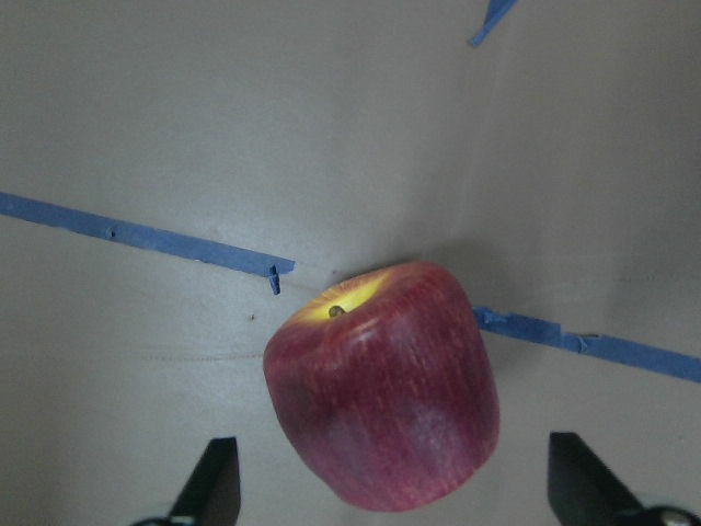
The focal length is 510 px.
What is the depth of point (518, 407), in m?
0.21
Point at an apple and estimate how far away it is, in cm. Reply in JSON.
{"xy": [378, 372], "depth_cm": 14.2}
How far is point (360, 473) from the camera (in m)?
0.15
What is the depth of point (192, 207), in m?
0.21
